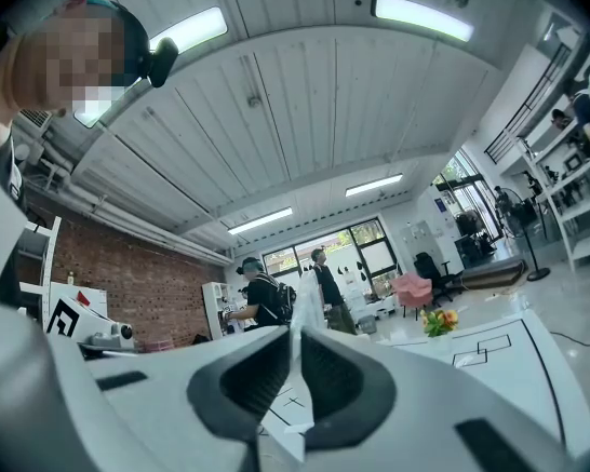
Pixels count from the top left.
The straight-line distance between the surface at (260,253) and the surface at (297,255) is 96 cm.
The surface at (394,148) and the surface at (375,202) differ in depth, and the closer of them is the surface at (394,148).
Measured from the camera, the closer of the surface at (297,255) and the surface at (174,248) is the surface at (174,248).
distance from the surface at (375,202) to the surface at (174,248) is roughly 470 cm
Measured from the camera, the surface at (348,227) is 403 cm away.
